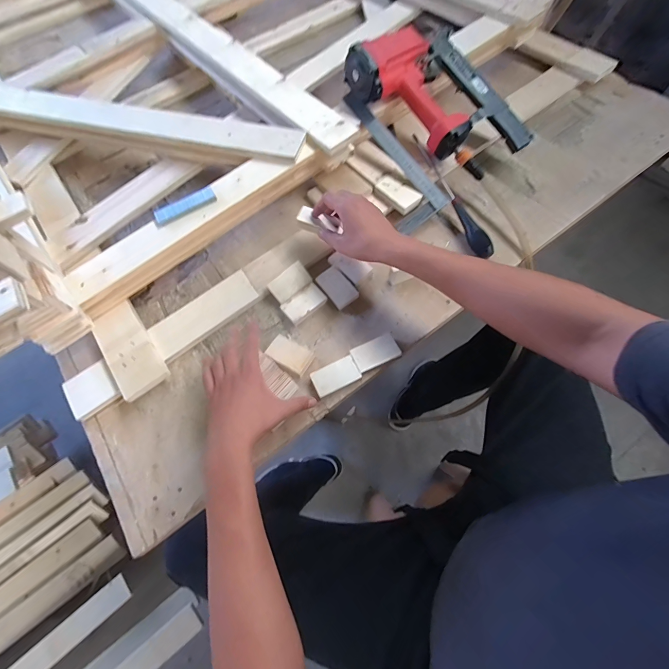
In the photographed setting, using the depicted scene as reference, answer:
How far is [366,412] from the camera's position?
112.5 cm

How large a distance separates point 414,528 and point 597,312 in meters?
0.395

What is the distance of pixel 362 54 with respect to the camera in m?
0.595

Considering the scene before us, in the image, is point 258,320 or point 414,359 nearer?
point 258,320

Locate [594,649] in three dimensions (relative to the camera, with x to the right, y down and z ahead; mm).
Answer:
(193, 234, 241)

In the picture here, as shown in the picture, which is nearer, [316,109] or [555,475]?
[555,475]

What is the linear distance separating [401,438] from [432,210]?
763 mm

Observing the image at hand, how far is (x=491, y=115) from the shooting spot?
0.631 metres

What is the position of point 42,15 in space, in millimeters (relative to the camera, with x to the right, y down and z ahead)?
(-972, -1061, 1079)

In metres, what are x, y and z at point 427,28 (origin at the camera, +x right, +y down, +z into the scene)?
(0.261, -0.858, 0.909)

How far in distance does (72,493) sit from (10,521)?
0.177m

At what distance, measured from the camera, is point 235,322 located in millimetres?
570

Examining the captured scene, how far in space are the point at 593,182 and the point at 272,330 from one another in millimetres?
677

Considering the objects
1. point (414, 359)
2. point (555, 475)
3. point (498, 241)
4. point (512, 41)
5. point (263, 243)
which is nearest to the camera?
point (555, 475)

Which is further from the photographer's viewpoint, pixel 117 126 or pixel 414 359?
pixel 414 359

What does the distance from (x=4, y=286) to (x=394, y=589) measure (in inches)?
24.24

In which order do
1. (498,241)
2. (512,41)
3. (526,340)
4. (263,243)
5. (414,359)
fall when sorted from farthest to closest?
1. (414,359)
2. (512,41)
3. (263,243)
4. (498,241)
5. (526,340)

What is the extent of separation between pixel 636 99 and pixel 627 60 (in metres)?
1.503

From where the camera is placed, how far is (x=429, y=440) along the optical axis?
3.545ft

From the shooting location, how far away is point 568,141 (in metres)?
0.674

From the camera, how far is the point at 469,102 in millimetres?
669

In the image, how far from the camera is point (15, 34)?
107.0cm

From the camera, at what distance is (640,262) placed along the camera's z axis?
4.158ft
